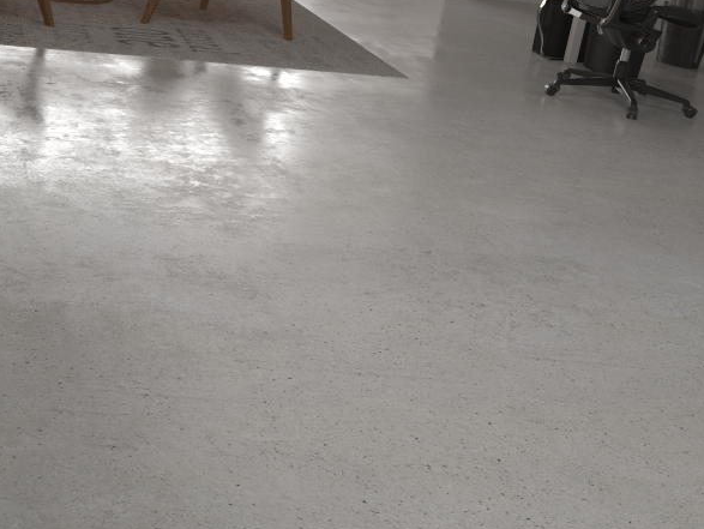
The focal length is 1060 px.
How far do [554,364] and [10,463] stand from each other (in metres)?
1.34

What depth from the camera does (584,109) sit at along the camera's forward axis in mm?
5446

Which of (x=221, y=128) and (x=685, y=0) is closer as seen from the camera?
(x=221, y=128)

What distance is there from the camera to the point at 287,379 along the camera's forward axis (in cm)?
233

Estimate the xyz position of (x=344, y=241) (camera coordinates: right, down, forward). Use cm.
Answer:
(-2, -7, 316)

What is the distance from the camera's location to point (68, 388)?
2130mm

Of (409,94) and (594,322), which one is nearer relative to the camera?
(594,322)

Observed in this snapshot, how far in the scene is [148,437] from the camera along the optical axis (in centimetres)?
202

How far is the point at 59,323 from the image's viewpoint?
2371 mm

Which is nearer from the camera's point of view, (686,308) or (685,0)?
(686,308)

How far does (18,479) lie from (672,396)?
5.01 ft

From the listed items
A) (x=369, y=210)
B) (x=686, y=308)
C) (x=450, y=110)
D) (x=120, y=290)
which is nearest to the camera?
(x=120, y=290)

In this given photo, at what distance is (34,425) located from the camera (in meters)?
1.99

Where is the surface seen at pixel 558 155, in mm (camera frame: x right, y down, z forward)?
(855, -458, 4510)

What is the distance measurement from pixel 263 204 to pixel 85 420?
141cm

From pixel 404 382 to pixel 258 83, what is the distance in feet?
8.93

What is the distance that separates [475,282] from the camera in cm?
304

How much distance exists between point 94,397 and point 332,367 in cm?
56

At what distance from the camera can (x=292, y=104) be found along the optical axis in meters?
4.57

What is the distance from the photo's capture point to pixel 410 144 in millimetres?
4286

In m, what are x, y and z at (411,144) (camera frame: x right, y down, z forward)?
(0.24, -0.48, 4.29)

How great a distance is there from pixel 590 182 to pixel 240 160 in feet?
4.57

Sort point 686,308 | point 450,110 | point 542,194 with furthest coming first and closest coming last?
1. point 450,110
2. point 542,194
3. point 686,308
